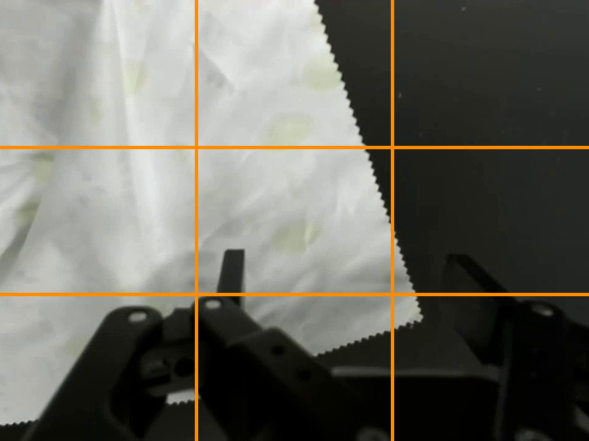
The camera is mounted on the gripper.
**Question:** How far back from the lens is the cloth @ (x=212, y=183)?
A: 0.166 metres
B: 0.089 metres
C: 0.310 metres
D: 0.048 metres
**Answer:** A

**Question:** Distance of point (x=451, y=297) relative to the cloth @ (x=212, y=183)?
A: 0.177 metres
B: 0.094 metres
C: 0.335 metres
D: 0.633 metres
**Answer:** B

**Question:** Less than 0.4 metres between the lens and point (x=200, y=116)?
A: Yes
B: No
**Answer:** A

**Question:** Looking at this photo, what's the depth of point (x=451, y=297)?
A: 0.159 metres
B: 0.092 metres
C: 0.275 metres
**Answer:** A

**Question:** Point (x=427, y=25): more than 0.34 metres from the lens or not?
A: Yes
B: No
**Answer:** B

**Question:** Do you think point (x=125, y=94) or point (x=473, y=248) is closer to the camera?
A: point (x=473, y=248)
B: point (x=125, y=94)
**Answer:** B

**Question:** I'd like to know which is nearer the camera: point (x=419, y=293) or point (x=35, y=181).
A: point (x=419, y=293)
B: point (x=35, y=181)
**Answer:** B

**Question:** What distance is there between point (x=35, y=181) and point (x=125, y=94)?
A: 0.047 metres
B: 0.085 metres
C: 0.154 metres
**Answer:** A

